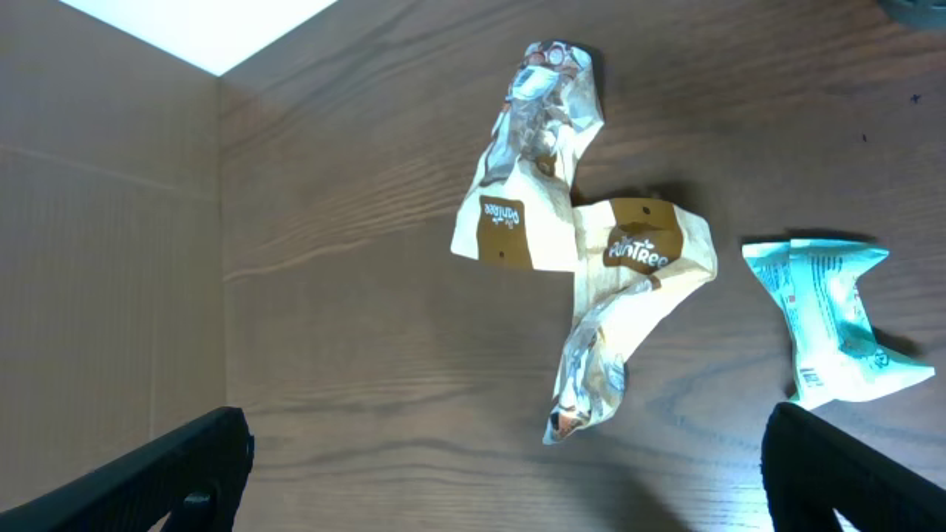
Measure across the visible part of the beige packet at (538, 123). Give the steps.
Physical size ≈ 21.9 cm
Endpoints: (511, 265), (555, 41)
Apparent size = √((555 − 511)² + (265 − 41)²) = 228 px
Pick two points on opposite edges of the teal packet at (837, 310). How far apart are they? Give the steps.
Physical size ≈ 11.1 cm
Endpoints: (814, 239), (867, 399)
Apparent size = √((867 − 814)² + (399 − 239)²) = 169 px
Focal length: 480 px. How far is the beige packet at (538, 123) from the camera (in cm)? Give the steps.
Depth = focal length × physical size ÷ apparent size = 480 × 21.9 ÷ 228 = 46.1 cm
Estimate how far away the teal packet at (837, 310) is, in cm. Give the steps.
Depth = focal length × physical size ÷ apparent size = 480 × 11.1 ÷ 169 = 31.5 cm
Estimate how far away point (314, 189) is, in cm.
63.6
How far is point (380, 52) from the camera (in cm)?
60.3
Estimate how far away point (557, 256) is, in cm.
42.1
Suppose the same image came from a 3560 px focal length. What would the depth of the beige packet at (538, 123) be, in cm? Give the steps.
Depth = focal length × physical size ÷ apparent size = 3560 × 21.9 ÷ 228 = 341.9 cm
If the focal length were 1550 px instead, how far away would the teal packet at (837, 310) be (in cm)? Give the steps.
Depth = focal length × physical size ÷ apparent size = 1550 × 11.1 ÷ 169 = 101.8 cm
